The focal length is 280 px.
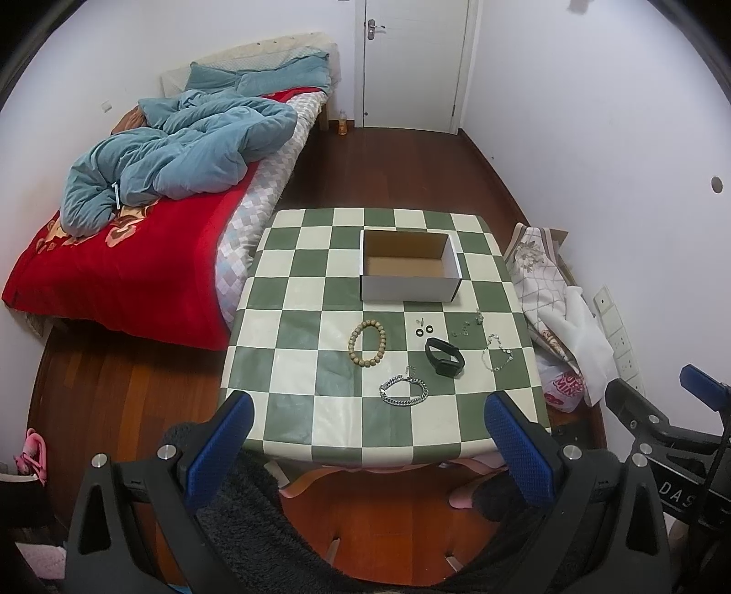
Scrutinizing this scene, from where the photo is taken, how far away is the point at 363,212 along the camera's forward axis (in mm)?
679

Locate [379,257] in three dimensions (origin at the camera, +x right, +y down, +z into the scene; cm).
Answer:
(2.6, -11.1, 58.7)

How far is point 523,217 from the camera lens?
1329mm

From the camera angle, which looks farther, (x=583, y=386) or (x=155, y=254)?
(x=583, y=386)

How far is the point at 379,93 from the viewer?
6.025ft

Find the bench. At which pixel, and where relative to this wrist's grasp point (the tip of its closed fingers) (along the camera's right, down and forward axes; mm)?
[320, 424], offset (-72, 139, 266)

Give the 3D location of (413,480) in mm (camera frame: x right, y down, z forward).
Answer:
(134, 501, 707)

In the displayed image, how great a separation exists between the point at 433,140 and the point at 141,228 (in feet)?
7.248

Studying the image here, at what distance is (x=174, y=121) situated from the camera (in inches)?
34.19

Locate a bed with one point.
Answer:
(115,273)

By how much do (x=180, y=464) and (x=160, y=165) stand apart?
94.9 cm

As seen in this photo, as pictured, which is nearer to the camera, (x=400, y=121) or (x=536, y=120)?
(x=536, y=120)

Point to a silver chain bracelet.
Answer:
(404, 391)

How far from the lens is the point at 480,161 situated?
1.790m

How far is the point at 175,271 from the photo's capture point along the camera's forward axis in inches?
21.23

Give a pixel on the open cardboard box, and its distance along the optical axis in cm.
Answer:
(409, 285), 49.0 cm

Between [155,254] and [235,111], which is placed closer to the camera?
[155,254]

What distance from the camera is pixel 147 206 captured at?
0.660 m

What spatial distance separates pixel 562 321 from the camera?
72.4 centimetres

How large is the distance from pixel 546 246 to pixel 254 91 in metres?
2.073

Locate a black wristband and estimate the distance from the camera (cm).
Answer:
(444, 357), 46.4 cm

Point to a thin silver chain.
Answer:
(496,354)

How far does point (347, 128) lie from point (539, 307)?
7.184 ft
